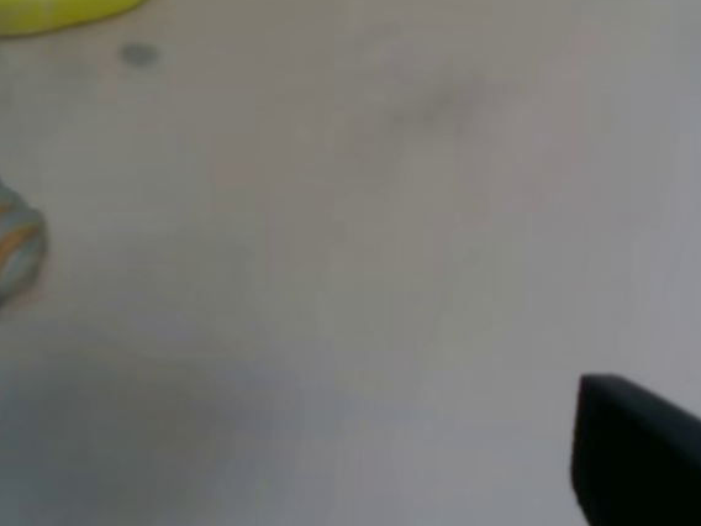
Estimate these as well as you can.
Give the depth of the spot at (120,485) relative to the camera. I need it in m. 0.292
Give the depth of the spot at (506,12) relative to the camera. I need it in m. 0.400
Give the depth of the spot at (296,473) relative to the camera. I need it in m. 0.298
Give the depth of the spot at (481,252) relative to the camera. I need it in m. 0.341
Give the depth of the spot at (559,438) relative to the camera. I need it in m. 0.304
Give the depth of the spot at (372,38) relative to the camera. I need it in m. 0.392
